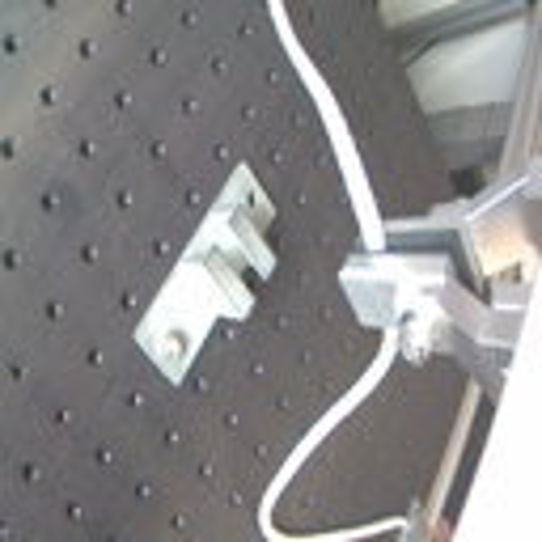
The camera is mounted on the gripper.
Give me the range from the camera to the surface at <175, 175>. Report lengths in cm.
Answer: 21.3
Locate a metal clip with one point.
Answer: <205, 264>
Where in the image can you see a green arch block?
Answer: not in this picture
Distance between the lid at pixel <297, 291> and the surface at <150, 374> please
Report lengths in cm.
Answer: not in the image
